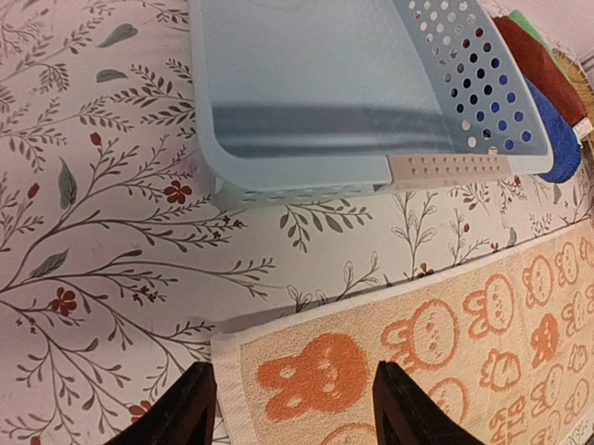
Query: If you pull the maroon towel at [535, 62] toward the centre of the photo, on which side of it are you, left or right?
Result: left
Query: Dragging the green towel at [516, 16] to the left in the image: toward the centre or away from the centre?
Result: toward the centre
